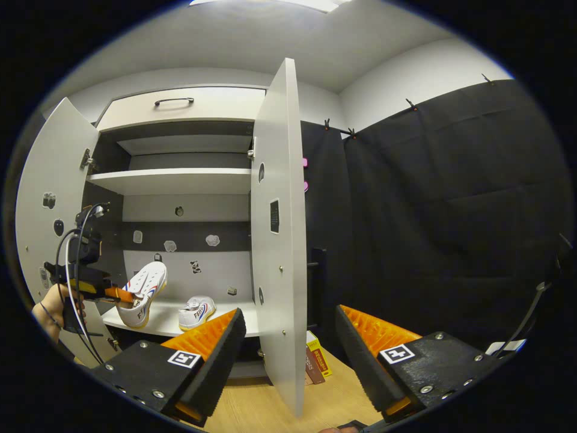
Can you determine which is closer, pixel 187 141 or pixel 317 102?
pixel 187 141

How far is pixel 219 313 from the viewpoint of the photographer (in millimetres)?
500

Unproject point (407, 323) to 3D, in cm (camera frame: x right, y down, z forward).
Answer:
(53.6, 53.7, 61.3)

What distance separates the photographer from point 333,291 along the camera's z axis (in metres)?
0.868

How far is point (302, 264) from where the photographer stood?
0.567 ft

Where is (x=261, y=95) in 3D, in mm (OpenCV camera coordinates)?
(-75, -388, 441)

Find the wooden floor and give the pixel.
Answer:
[261, 412]

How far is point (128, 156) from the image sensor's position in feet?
1.611

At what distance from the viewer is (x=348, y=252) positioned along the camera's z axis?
0.927 meters

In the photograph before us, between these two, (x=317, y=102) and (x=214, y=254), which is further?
(x=317, y=102)

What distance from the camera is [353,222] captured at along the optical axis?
1.004 m

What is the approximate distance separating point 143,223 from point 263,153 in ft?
1.797

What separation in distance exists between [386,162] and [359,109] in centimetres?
114.5

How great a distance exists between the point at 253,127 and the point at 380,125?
776mm

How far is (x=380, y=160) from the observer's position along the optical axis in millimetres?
878

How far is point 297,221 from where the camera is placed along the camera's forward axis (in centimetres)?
17.4

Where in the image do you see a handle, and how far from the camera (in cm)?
(174,101), 35.8 cm

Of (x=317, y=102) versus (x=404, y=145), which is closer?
(x=404, y=145)

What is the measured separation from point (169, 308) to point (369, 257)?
899 millimetres

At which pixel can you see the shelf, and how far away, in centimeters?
(164,322), 38.0 centimeters
